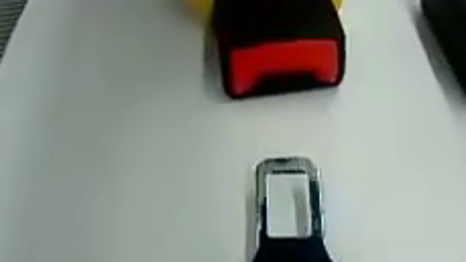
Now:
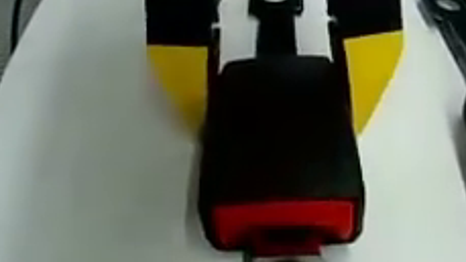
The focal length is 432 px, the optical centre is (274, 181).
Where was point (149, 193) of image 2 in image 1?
[164, 66]
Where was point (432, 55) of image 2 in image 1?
out of view
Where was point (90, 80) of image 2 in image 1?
out of view
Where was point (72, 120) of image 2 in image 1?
[94, 25]
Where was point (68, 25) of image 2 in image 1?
out of view
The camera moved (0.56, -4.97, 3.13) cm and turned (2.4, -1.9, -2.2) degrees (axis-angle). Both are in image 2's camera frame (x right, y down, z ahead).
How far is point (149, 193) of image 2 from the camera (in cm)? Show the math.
Same point in image 1: (164, 66)
Lens distortion: too large to triangulate
Depth ≈ 15.5 cm
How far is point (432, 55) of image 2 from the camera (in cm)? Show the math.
Same point in image 1: out of view, so can't triangulate
Depth ≈ 18.6 cm
